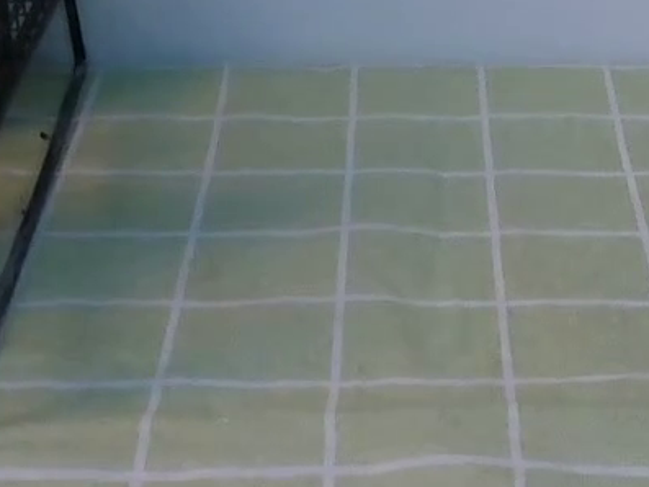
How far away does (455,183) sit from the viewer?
0.515 meters

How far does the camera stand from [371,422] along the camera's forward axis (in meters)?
0.396

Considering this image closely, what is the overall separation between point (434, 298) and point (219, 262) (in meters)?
0.070

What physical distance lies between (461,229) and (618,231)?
52mm

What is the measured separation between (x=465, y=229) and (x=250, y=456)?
13.7 cm

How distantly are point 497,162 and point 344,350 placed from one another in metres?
0.128

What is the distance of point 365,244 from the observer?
48.0 centimetres

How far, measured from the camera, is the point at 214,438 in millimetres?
391

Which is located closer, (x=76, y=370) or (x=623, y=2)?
(x=76, y=370)

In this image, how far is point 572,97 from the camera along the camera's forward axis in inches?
22.47

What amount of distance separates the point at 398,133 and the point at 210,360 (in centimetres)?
15.6

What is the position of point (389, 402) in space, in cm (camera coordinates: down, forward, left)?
(4.4, 40.5, -1.8)

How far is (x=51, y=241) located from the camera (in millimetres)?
484

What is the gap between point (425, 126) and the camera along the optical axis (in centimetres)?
55.1

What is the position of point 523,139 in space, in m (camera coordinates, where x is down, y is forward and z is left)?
(-0.038, 0.543, -0.073)

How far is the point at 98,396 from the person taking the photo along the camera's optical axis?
1.343 ft

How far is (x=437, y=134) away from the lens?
0.546 meters

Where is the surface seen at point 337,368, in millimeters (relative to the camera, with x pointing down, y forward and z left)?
(36, 420, -4)

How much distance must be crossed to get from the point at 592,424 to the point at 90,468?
13.4 centimetres
